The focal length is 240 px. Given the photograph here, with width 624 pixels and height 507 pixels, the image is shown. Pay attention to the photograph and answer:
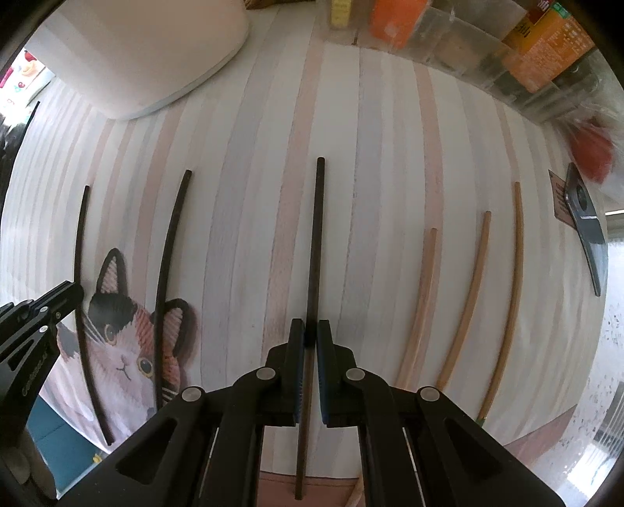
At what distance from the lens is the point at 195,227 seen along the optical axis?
12.0 centimetres

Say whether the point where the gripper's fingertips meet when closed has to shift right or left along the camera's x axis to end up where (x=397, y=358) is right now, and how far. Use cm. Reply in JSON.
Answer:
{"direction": "right", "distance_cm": 4.9}

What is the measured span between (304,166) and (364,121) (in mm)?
49

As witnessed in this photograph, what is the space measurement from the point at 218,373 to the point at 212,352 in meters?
0.01

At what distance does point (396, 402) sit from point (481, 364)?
12.1 centimetres

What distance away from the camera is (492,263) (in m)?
0.13

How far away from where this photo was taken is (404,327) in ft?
0.42

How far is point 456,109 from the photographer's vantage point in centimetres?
12.7

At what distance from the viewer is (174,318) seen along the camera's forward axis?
0.12m

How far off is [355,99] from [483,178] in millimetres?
102

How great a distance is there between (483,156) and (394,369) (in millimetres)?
159

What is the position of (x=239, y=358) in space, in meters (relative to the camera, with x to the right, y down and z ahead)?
(-0.043, 0.054, 0.124)

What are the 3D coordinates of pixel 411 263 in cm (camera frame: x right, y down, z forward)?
(5.4, 0.1, 12.8)

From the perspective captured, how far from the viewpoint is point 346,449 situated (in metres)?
0.12

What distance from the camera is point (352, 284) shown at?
126mm

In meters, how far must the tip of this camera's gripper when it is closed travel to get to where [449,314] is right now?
0.08

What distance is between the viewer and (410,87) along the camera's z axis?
0.409 feet

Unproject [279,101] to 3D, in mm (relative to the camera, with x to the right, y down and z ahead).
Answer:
(-22, -99, 121)

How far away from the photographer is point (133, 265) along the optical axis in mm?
119

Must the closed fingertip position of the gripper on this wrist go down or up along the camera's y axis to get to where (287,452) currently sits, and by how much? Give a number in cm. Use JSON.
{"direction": "down", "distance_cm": 9.1}

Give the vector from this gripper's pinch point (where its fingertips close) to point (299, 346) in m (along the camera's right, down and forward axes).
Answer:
(-0.008, -0.001, -0.033)

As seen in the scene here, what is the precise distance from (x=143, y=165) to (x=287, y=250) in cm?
11.4
